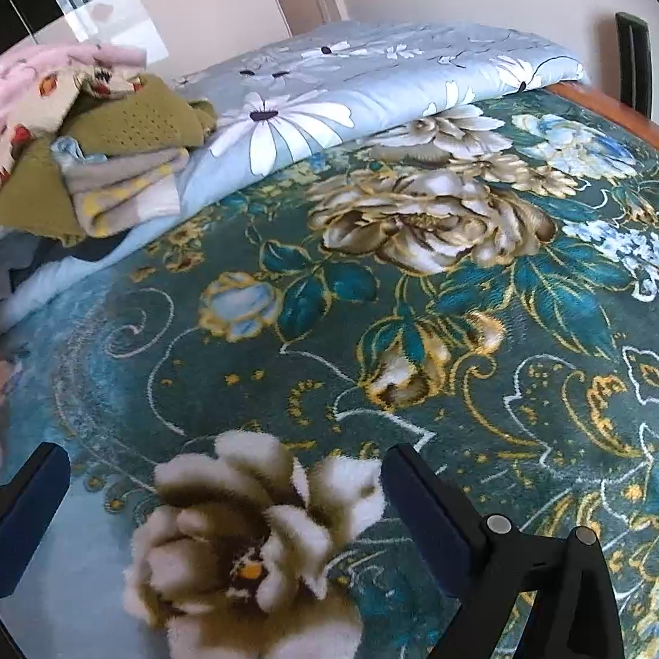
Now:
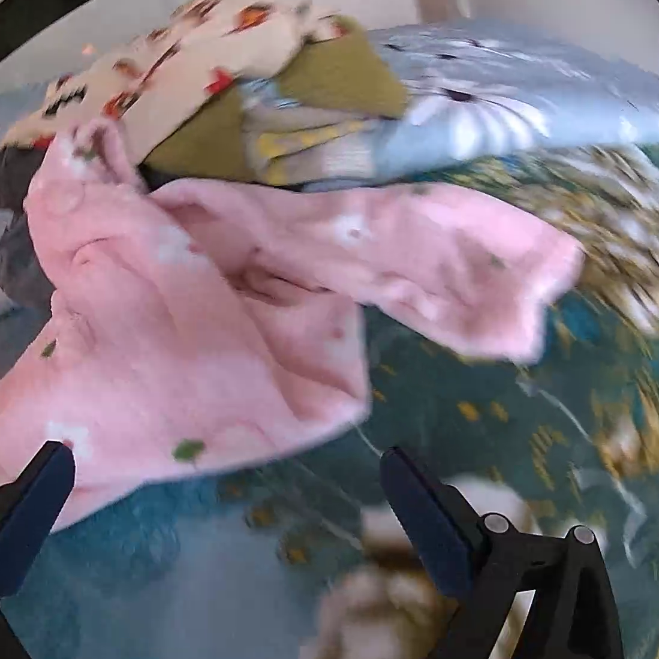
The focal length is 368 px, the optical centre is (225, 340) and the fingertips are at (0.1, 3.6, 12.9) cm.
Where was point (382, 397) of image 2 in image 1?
[170, 382]
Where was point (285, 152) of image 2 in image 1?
[103, 208]
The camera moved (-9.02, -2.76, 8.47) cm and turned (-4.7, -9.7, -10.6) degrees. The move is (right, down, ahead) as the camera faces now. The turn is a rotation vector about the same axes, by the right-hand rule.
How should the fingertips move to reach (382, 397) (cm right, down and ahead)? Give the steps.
Same point in image 1: (170, 382)
Lens distortion: too large to triangulate
Depth by eye ≈ 20.1 cm
Right of the camera ≈ 9.2 cm
Down from the camera ≈ 3.4 cm
From the fingertips = (right, down, depth) - fingertips = (9.2, 3.4, 20.1) - (0.1, 3.6, 12.9) = (9.1, -0.2, 7.2) cm
If I closed now, would that point be between the fingertips? no
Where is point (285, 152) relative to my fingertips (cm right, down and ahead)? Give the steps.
Same point in image 1: (103, 208)
Lens distortion: too large to triangulate
Depth by eye ≈ 29.3 cm
Right of the camera ≈ 5.3 cm
Down from the camera ≈ -16.7 cm
From the fingertips = (right, down, depth) - fingertips = (5.3, -16.7, 29.3) - (0.1, 3.6, 12.9) = (5.2, -20.3, 16.4) cm
If I closed now, would that point be between the fingertips? no
